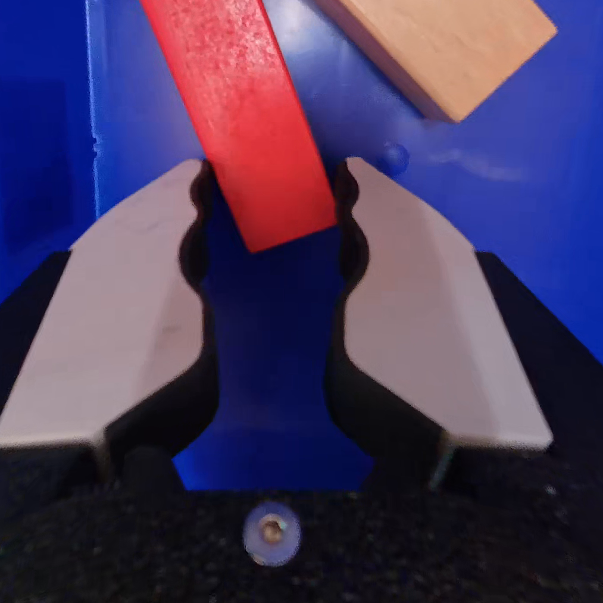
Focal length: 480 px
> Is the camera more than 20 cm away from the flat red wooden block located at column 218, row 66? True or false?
false
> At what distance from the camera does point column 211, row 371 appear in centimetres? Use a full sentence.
The distance from the camera to point column 211, row 371 is 7.7 cm.
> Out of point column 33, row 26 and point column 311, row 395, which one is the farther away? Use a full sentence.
Between point column 33, row 26 and point column 311, row 395, the object deeper in the scene is point column 311, row 395.
